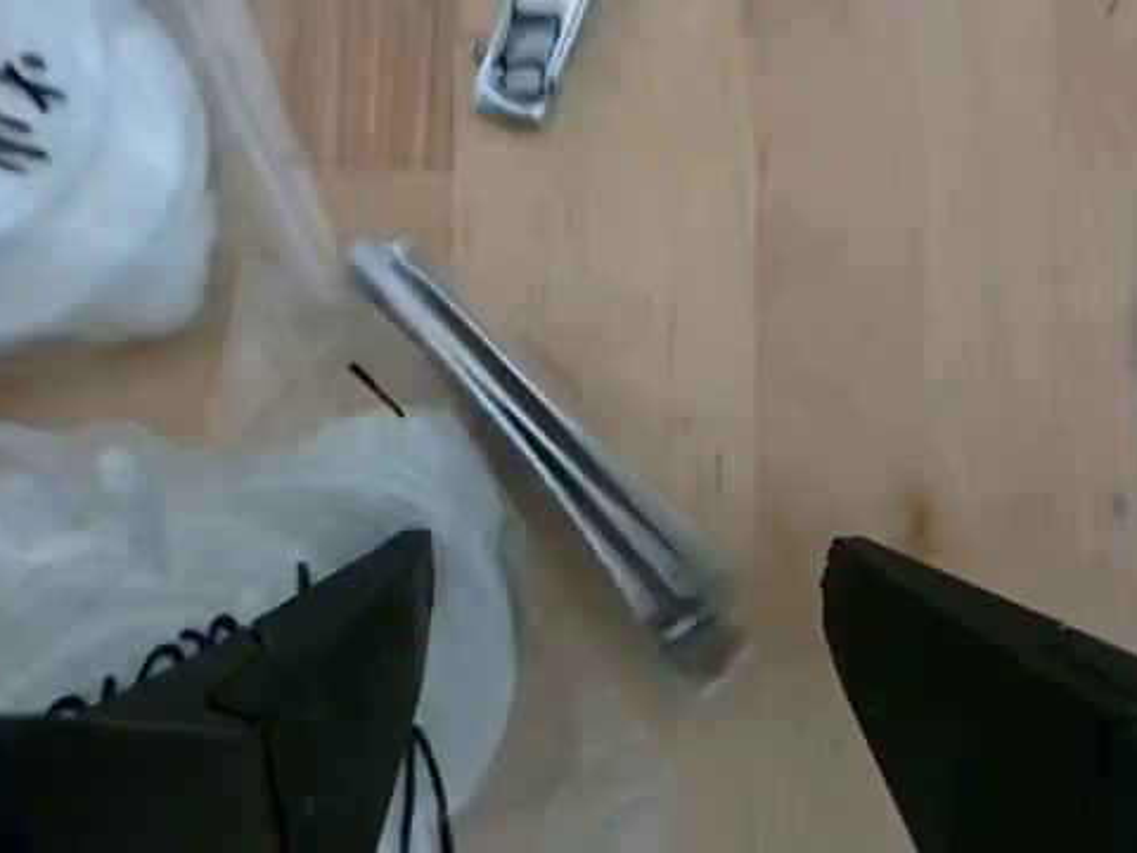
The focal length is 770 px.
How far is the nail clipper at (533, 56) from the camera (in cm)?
12.2
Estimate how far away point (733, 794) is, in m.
0.121
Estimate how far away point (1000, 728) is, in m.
0.069
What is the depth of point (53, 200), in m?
0.101
